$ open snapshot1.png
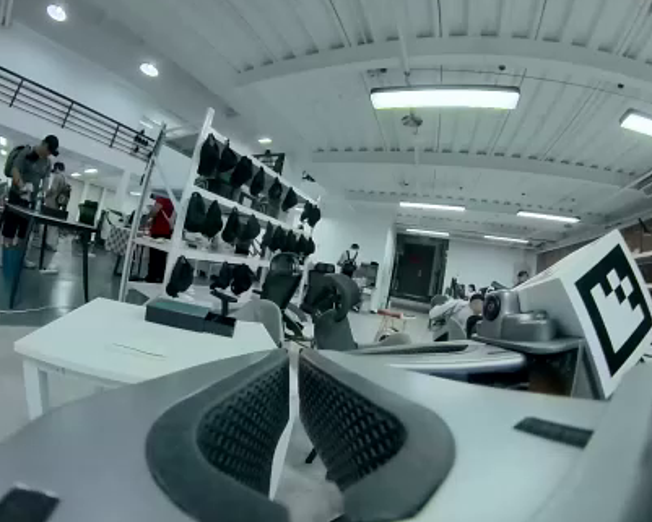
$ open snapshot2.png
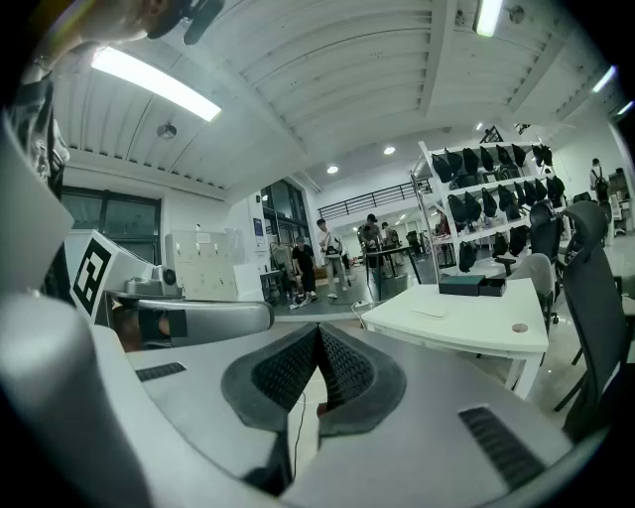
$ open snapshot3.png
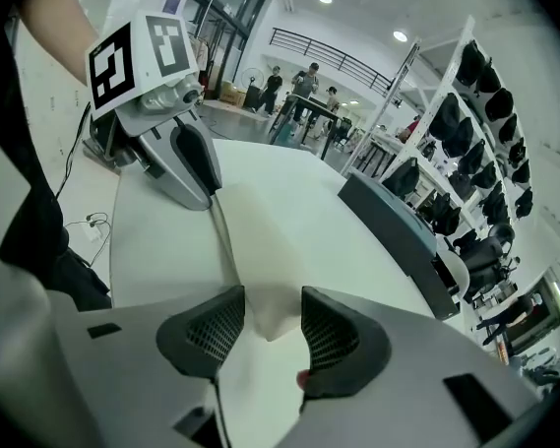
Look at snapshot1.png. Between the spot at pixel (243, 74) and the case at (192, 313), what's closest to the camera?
the case at (192, 313)
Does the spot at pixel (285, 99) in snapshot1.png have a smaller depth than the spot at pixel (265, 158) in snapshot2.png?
no
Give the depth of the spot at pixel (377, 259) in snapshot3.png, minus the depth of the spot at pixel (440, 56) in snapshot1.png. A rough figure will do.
-1.1 metres
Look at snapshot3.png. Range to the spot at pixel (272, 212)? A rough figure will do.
roughly 0.2 metres
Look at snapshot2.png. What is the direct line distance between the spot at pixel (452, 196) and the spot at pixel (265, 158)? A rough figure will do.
roughly 2.6 metres
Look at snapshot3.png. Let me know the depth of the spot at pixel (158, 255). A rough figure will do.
roughly 0.1 metres
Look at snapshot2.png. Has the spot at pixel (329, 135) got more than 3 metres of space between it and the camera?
no
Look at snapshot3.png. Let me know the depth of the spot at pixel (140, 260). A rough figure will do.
roughly 0.1 metres
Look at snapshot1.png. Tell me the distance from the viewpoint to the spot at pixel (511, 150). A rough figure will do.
roughly 2.7 metres
